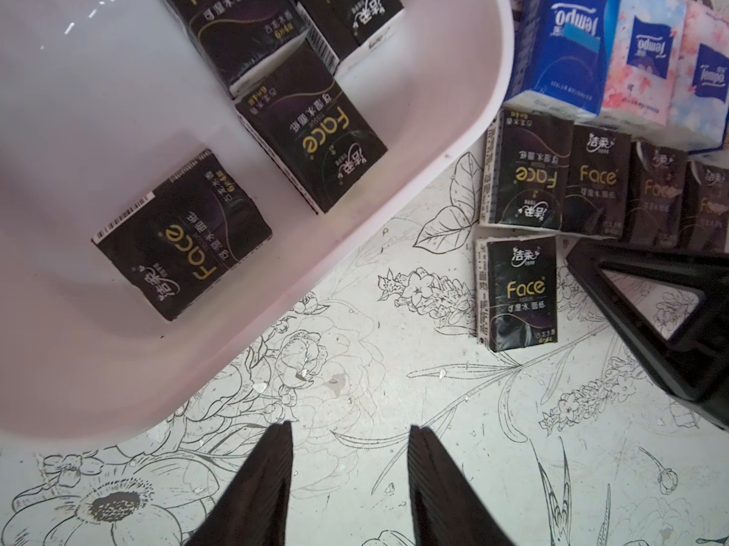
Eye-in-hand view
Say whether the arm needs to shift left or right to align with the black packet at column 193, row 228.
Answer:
left
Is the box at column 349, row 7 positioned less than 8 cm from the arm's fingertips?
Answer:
no
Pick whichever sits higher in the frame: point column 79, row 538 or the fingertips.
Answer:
the fingertips
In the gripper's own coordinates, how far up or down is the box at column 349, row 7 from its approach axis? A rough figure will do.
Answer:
up by 12 cm
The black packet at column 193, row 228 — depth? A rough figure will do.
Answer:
15 cm
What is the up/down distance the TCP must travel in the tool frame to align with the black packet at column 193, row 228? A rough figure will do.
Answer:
up by 3 cm
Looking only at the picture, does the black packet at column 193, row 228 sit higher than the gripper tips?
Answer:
yes
